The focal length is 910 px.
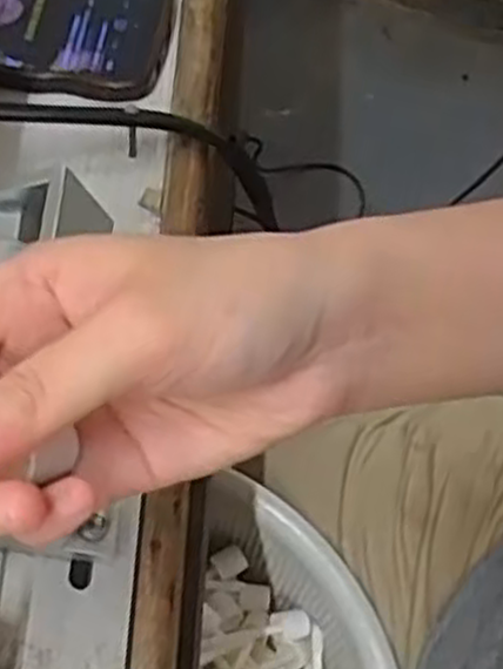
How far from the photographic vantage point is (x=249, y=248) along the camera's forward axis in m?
0.232

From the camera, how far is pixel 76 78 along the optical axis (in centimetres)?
46.5

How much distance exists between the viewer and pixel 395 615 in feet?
1.643

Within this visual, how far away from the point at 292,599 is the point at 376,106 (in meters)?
1.124

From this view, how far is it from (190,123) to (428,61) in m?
1.203

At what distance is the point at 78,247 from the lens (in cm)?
23.4

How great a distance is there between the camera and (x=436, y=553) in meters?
0.504

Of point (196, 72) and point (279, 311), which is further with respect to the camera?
point (196, 72)

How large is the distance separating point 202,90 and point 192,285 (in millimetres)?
278

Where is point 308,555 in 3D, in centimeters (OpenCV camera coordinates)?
(3.4, 13.1, 52.9)

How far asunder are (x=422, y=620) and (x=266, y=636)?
0.354 feet

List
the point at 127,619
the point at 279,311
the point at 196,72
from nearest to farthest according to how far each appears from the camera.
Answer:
the point at 279,311
the point at 127,619
the point at 196,72

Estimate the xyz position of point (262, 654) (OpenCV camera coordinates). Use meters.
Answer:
(0.007, 0.201, 0.556)

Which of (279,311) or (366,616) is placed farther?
(366,616)

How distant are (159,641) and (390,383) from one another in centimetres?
14.5

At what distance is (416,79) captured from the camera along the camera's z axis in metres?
1.545

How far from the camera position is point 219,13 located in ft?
1.643

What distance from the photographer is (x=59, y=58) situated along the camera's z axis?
0.473 m

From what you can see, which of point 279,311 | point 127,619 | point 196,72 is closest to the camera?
point 279,311

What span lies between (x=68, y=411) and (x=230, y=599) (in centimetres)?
39.1

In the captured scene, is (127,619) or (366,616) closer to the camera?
(127,619)

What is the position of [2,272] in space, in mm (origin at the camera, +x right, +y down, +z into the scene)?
(-62, -15, 229)

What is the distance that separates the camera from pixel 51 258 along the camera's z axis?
23.1cm
